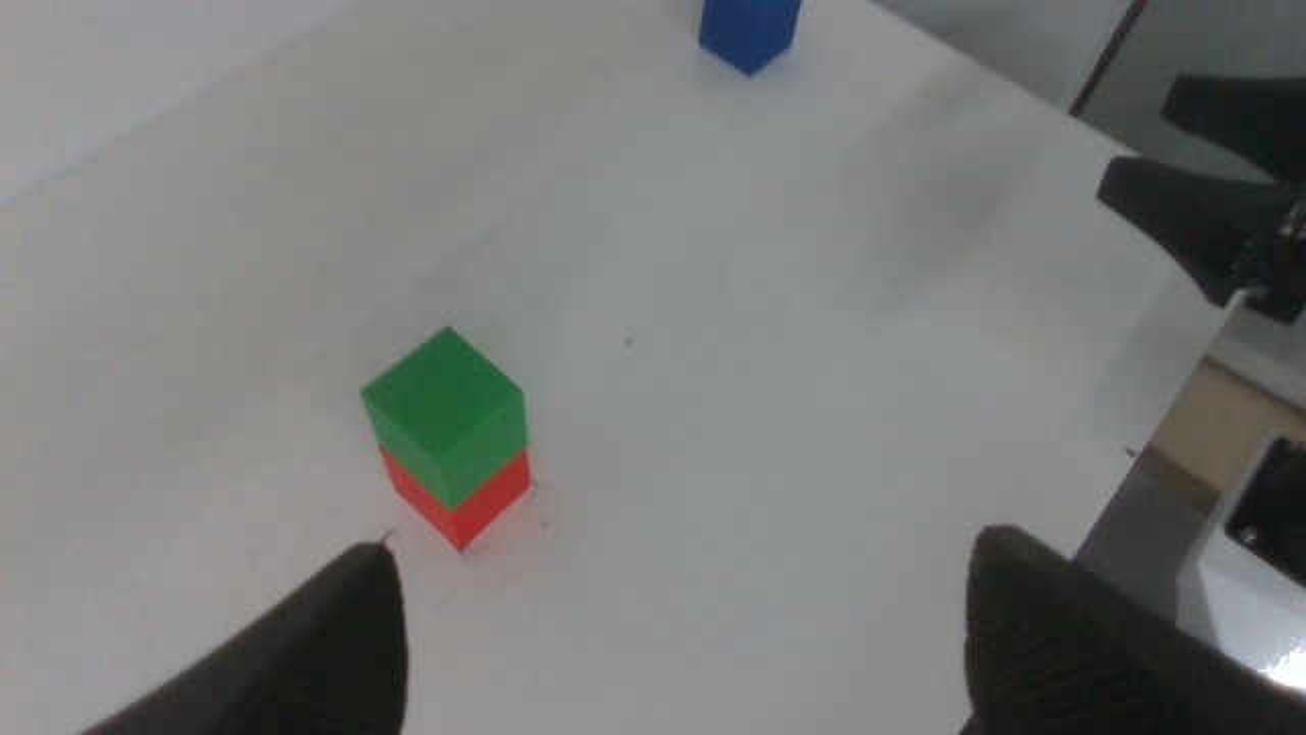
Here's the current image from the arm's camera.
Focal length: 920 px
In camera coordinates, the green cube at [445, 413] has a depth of 404 millimetres.
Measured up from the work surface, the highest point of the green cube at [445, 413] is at 106 millimetres.
